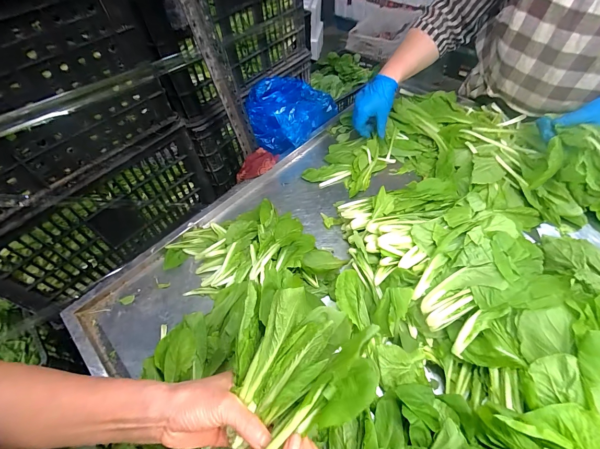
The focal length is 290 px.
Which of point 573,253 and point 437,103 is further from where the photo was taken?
point 437,103

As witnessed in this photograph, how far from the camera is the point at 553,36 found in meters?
0.56

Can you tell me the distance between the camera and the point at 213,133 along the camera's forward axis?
2.531 ft

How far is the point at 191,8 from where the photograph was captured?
0.48 m

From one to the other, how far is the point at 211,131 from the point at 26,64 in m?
0.37

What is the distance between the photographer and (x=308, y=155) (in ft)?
2.62

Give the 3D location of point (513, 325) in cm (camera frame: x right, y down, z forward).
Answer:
(27.5, 13.0, 37.8)

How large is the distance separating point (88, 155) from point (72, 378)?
425mm

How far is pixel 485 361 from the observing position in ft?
1.26

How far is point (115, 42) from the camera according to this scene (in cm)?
50.7

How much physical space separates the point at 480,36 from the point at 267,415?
984mm

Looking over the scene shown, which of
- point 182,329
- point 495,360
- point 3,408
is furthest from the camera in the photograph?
point 182,329

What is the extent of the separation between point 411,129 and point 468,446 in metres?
0.68

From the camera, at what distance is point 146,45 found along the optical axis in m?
0.56

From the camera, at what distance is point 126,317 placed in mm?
543

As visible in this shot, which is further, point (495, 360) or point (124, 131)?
point (124, 131)

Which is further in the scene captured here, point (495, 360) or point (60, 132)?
point (60, 132)

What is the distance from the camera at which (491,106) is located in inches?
30.19

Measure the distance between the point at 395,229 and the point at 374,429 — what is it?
28.6 cm

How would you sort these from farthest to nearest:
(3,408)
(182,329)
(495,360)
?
(182,329)
(495,360)
(3,408)

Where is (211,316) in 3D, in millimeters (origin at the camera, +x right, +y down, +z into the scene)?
(-144, 151, 481)

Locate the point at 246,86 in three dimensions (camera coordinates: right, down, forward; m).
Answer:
(-0.145, -0.376, 0.801)

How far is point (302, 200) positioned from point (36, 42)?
1.691 feet
